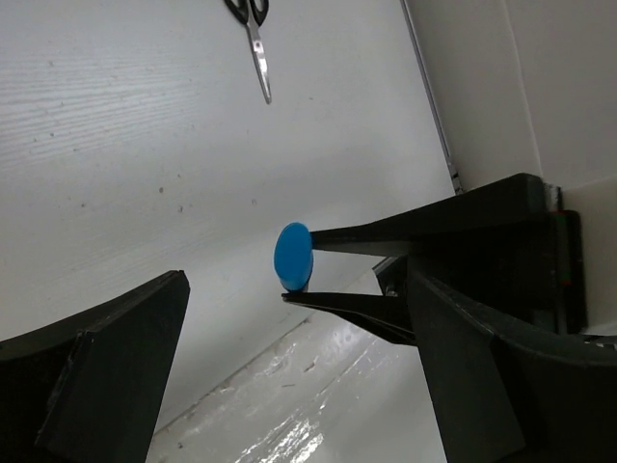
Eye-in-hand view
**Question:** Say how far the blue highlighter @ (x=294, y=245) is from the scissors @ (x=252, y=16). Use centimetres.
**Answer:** 39.1 centimetres

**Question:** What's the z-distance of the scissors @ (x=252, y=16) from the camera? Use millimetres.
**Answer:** 456 millimetres

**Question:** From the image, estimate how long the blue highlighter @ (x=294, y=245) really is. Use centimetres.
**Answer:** 3.3 centimetres

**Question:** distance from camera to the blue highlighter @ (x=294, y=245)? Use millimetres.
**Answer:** 183 millimetres

